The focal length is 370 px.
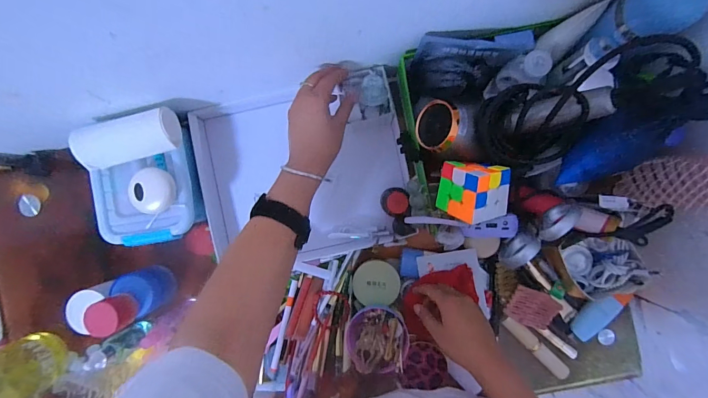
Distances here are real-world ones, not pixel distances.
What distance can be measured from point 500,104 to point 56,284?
28.99 inches

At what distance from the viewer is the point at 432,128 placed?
0.458 meters

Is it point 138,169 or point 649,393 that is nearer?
point 138,169

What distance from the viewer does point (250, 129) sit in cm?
59.8

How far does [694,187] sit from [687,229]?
0.100m

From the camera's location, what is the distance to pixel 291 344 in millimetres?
557

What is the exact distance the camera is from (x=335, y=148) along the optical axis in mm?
458

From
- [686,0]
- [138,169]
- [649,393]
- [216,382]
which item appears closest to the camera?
[216,382]

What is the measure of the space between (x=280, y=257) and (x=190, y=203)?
20.0cm

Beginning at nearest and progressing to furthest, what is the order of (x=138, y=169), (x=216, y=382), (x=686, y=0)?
(x=216, y=382) < (x=686, y=0) < (x=138, y=169)

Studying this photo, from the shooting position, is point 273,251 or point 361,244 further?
point 361,244

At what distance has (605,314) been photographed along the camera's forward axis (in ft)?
1.800

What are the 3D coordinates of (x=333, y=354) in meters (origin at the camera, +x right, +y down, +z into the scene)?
(-0.029, 0.229, 0.555)

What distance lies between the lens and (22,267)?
0.629m

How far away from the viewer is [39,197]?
619 mm

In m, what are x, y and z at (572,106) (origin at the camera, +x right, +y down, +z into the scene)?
(0.218, -0.092, 0.365)

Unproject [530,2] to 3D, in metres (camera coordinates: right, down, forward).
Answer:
(0.212, -0.236, 0.438)

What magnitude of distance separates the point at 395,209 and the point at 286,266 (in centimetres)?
17.1

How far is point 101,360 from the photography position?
1.674 feet

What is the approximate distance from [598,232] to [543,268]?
154mm

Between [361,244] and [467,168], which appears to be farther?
[361,244]

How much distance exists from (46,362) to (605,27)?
87.5 centimetres

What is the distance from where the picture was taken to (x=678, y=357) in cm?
50.1
